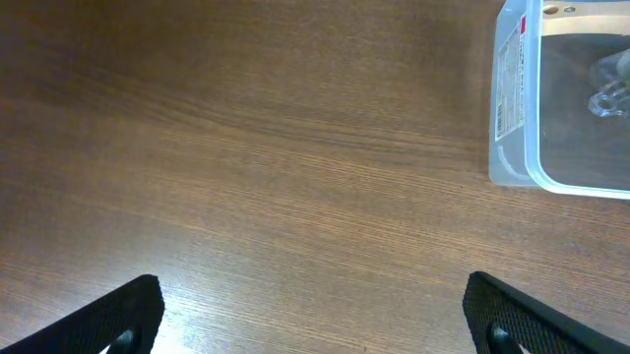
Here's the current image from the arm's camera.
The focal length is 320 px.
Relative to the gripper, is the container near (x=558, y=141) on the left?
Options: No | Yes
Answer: No
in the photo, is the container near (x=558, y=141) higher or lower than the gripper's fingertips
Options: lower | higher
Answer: higher
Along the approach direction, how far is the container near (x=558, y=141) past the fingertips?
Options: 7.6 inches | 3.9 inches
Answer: 7.6 inches
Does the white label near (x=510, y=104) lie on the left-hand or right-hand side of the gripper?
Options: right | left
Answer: right
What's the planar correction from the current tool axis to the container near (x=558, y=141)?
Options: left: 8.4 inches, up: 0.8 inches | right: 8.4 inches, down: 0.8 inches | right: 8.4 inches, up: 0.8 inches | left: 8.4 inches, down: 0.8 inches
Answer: right: 8.4 inches, down: 0.8 inches
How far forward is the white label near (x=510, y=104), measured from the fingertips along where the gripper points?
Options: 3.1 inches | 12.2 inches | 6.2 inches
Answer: 6.2 inches
